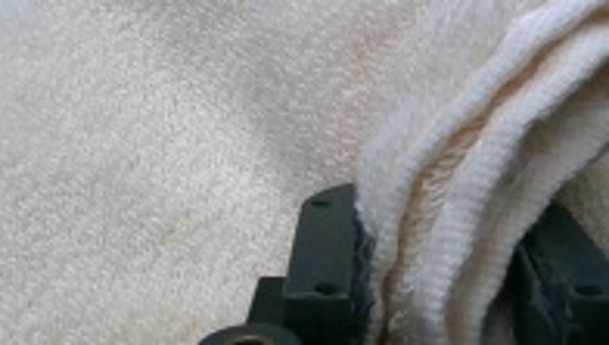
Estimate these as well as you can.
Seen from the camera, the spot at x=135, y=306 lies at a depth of 4 inches.
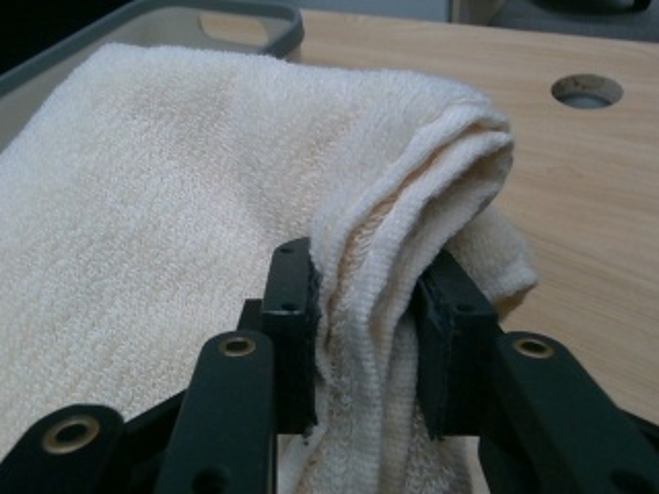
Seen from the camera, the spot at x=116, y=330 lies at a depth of 4 inches.
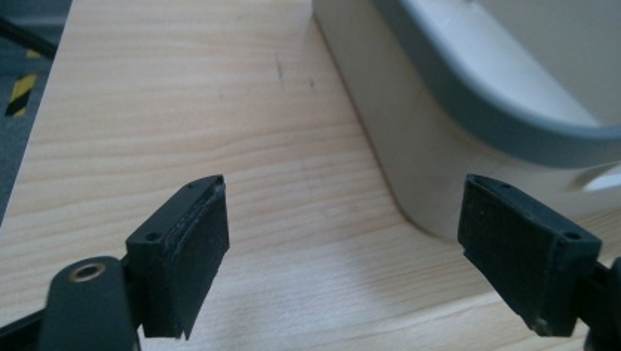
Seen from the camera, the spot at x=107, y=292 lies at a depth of 2 inches.
